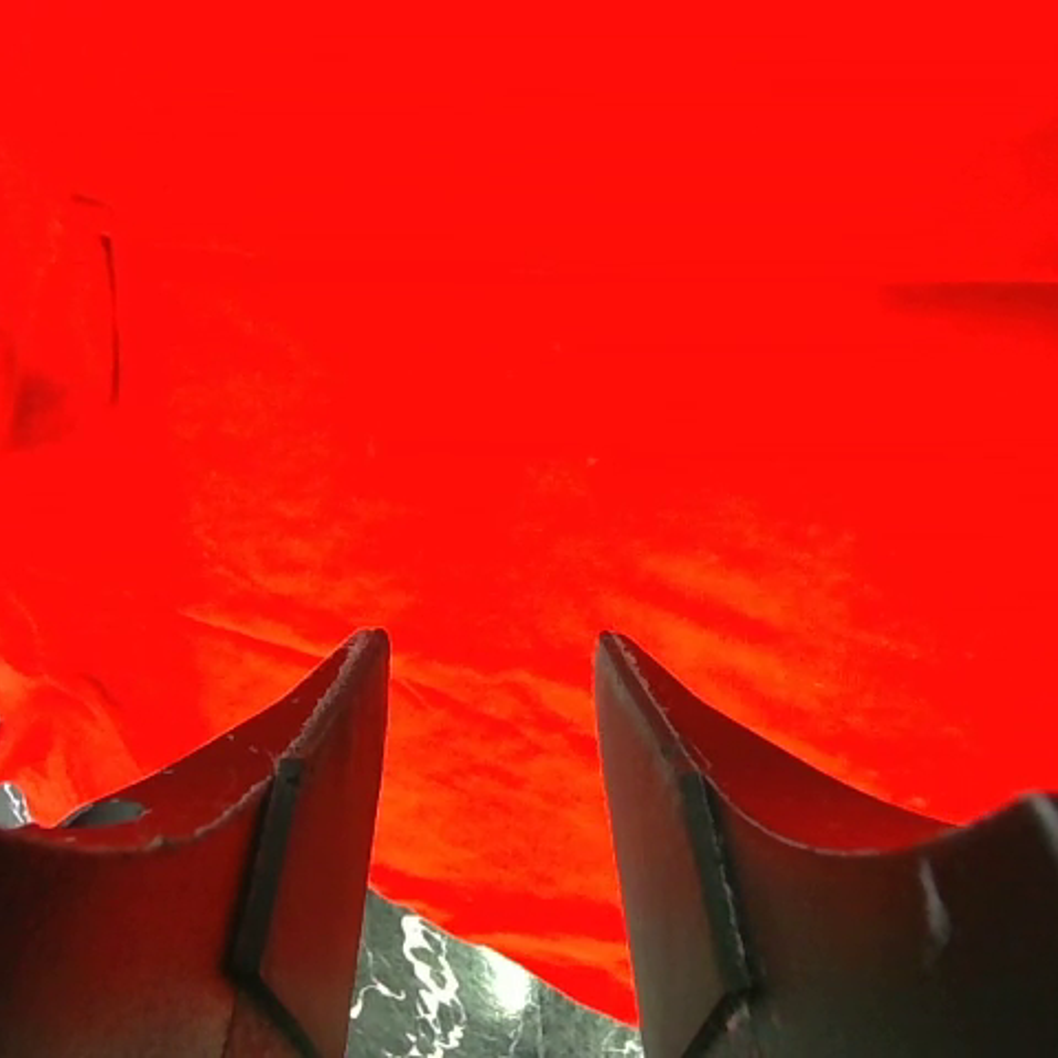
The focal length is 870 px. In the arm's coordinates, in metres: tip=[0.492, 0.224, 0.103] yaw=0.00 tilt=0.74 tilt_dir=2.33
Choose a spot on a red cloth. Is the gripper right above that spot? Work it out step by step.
Red cloth: at (241, 331)
Going straight down, the gripper lands at: (675, 509)
Offset right in the picture: about -0.146 m
Offset up in the picture: about 0.036 m
Picture right, in the arm's axes = (cos(yaw), sin(yaw)) = (cos(0.00), sin(0.00)) = (1.000, 0.000)
Picture up, in the arm's axes = (-sin(yaw), cos(yaw)) = (0.000, 1.000)
Move = offset right * picture right + offset up * picture up = -0.146 * (1.000, 0.000) + 0.036 * (0.000, 1.000) = (-0.146, 0.036) m
Goal = tip + move = (0.492, 0.224) + (-0.146, 0.036) = (0.346, 0.260) m
Length of the move = sqrt((-0.146)^2 + 0.036^2) = 0.150 m
Lined up (within 0.02 m)? 0.150 >= 0.02, so no
